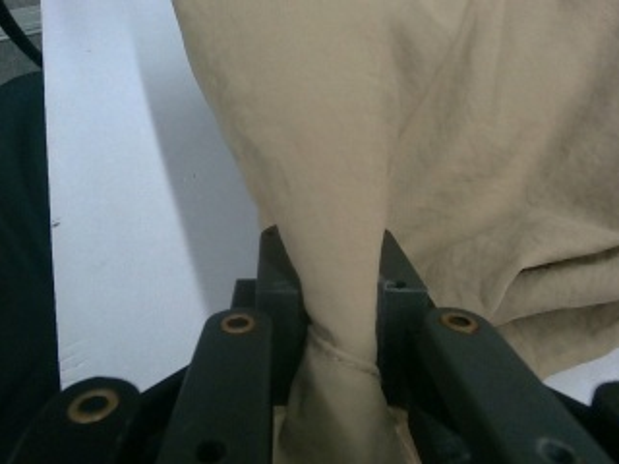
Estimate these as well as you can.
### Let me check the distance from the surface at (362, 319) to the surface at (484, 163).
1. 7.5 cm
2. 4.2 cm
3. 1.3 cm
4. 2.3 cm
1.

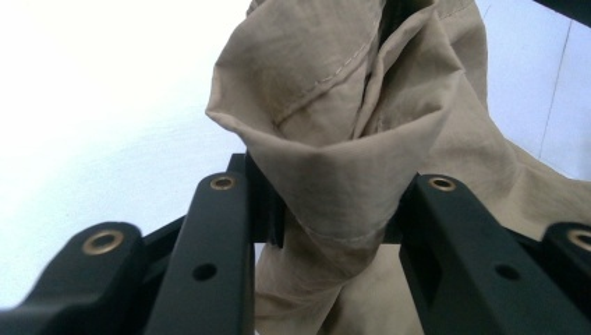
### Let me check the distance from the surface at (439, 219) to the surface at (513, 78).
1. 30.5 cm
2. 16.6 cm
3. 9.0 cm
1.

